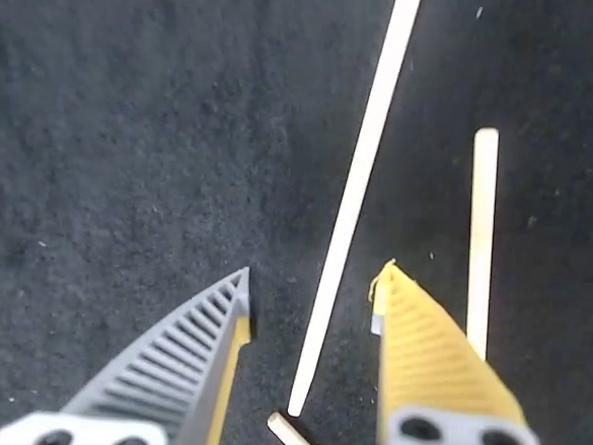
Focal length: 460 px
Q: Please estimate how far the point at (369, 190) lies from the loose chopstick seen at (355, 199). Measure in centimeters.
A: around 0.5 centimetres
Q: how far between the point at (355, 345) and the point at (49, 436)
Measure in centimeters.
A: around 10.1 centimetres
Q: Along the viewing direction, how far away is the loose chopstick seen at (355, 199)? Measure in centimeters.
A: around 13.7 centimetres
Q: Find which of the point at (355, 345) and the point at (80, 92) lies farther from the camera.
A: the point at (355, 345)
